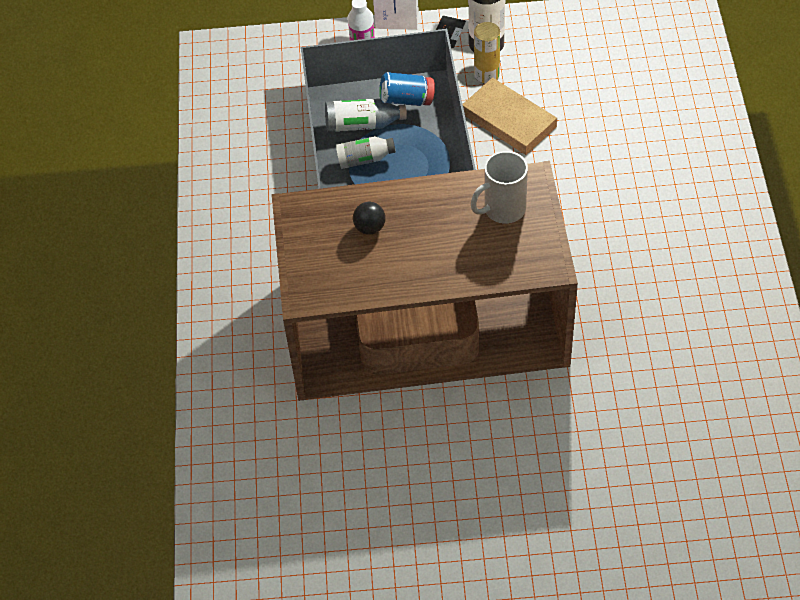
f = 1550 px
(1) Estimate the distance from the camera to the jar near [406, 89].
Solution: ~3.08 metres.
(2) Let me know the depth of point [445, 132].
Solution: ~3.15 metres.
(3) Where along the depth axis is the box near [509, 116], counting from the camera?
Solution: ~3.13 metres.
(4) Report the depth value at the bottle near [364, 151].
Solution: ~3.05 metres.
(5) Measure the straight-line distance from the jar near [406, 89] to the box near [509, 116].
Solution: ~0.22 metres.
